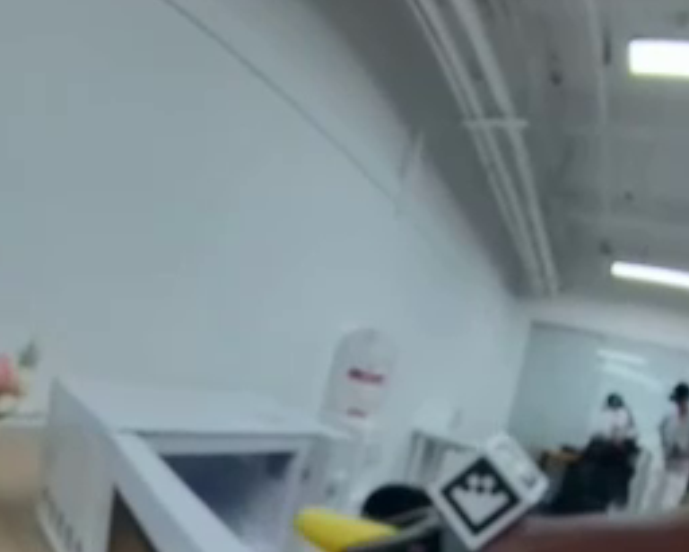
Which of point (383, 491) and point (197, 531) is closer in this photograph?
point (197, 531)

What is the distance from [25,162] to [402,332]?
225.2cm

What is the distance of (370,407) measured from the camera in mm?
1986

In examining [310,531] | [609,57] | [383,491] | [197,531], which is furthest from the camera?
[609,57]

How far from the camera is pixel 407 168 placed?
2.600 meters

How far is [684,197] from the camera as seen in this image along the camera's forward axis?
12.569ft

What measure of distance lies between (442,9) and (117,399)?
7.494 feet

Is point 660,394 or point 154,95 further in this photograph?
point 660,394

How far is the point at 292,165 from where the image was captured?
1.750 meters

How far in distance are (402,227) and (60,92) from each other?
1970mm

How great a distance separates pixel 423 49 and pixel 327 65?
1164 millimetres

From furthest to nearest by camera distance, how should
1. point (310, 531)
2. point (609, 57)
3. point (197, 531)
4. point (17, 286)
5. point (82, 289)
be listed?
point (609, 57), point (82, 289), point (17, 286), point (310, 531), point (197, 531)

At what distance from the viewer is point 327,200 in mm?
1957

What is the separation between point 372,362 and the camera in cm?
203.3

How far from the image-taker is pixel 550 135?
12.078 feet

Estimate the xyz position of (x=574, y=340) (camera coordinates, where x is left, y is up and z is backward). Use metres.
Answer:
(-3.138, -0.766, -5.103)

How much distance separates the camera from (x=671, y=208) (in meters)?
4.108

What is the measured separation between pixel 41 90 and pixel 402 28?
86.12 inches

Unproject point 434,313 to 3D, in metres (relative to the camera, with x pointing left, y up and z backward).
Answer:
(-0.687, -0.274, -3.062)

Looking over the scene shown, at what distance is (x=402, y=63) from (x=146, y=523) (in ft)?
9.047

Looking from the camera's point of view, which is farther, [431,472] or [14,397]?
[431,472]

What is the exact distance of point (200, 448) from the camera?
447 millimetres

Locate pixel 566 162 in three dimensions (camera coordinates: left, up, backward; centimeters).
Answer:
(-236.0, 129.2, -418.1)
